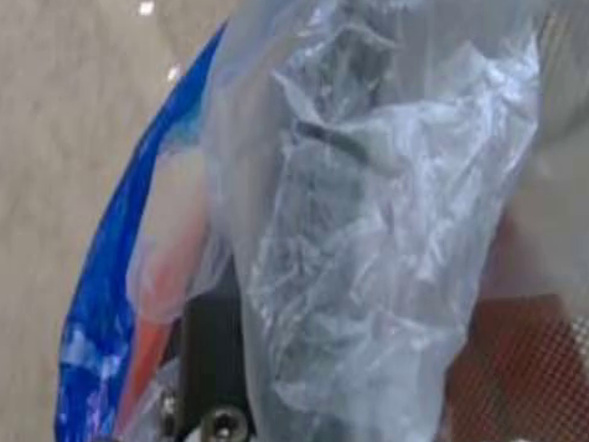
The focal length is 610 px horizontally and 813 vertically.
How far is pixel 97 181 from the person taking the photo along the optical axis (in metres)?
0.463

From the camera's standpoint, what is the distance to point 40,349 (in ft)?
1.320

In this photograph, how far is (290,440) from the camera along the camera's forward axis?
0.302 feet

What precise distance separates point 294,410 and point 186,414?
0.023 m

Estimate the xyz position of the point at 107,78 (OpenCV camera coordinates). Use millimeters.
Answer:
(-156, -89, 496)

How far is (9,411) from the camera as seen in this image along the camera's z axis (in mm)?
378

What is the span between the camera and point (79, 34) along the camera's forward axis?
0.498m

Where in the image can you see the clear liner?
[366, 211]

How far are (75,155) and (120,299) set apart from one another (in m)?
0.344

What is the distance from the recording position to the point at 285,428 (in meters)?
0.093

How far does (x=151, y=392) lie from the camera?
124 mm

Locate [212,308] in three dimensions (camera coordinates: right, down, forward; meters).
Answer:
(-0.016, 0.013, 0.118)

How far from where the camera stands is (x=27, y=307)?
0.408 meters
